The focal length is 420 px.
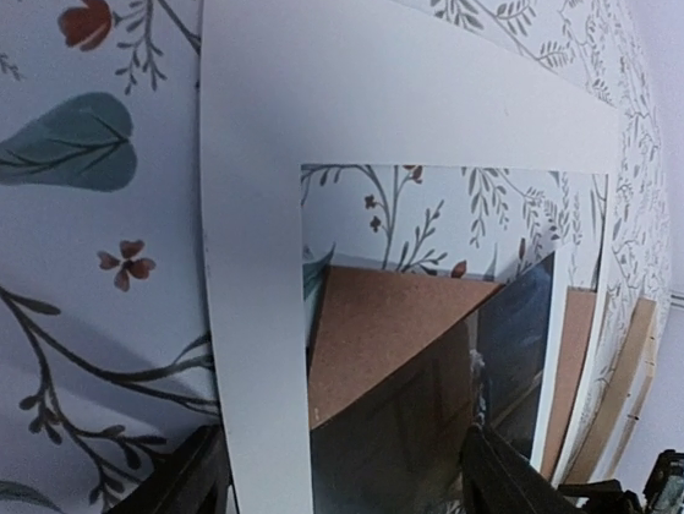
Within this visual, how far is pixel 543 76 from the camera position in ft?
0.557

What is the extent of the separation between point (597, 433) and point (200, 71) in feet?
1.610

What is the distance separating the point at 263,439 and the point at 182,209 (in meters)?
0.065

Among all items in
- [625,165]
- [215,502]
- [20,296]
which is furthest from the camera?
[625,165]

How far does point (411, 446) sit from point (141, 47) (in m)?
0.156

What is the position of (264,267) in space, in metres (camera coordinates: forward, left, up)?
(0.097, 0.018, -0.003)

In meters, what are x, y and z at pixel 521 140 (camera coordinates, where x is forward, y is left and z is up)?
(0.162, -0.077, 0.049)

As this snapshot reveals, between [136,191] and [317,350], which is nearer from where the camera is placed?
[136,191]

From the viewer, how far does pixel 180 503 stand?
0.067 m

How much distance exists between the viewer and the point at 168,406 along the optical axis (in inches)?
3.46

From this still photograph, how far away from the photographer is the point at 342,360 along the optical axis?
117 millimetres

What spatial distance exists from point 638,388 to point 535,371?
21.93 inches

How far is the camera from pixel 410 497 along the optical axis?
15.9 cm

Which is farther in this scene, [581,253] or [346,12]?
[581,253]

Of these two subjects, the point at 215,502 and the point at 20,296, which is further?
the point at 215,502

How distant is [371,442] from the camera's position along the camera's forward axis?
0.438ft

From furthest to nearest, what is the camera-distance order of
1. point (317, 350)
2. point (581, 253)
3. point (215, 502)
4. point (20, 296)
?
point (581, 253) → point (317, 350) → point (215, 502) → point (20, 296)

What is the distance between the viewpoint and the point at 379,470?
0.461 ft

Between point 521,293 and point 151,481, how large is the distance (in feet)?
0.538

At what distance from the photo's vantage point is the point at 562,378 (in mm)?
255

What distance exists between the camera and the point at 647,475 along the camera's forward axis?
2.275ft

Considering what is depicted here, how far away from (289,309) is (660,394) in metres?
1.059

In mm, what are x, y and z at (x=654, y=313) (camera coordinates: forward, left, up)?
(395, -367, -71)
